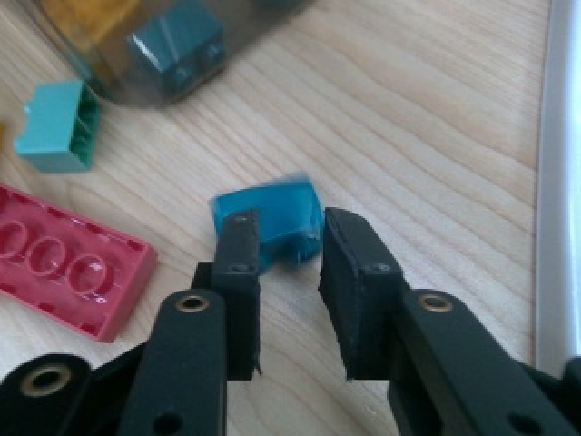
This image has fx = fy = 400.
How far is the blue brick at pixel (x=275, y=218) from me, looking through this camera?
10.6 centimeters
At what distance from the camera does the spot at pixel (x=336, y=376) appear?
11.5 centimeters
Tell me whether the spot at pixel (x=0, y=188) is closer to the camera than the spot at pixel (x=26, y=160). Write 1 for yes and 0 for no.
1
